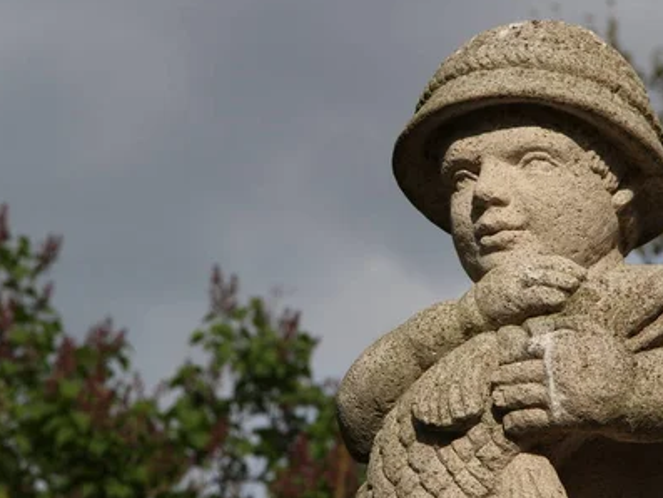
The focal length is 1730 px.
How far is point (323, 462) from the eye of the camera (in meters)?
9.12

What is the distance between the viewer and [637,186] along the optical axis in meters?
4.82

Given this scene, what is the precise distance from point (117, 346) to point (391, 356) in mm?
5034

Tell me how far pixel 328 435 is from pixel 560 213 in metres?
4.93

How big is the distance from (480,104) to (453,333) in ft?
2.04

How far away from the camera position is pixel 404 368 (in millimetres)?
4712

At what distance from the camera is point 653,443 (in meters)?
4.60

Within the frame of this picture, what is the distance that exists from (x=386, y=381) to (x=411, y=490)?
44 centimetres

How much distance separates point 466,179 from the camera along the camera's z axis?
480cm

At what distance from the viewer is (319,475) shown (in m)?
9.00

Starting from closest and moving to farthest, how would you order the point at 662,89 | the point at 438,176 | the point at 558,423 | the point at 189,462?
1. the point at 558,423
2. the point at 438,176
3. the point at 189,462
4. the point at 662,89

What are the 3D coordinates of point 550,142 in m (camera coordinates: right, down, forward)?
(0.59, -0.29, 4.65)

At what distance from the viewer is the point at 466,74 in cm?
476

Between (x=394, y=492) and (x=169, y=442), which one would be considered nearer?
(x=394, y=492)

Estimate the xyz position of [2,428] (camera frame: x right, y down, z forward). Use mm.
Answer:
(-1815, 991, 9594)

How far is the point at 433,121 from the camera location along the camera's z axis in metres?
4.84

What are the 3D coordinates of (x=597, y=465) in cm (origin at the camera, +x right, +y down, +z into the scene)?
(70, 57, 458)

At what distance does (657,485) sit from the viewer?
459 cm

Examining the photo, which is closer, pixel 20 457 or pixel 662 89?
pixel 20 457

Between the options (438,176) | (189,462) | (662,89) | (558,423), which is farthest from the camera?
(662,89)

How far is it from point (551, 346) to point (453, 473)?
1.32ft

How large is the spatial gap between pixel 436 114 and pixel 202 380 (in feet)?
16.8
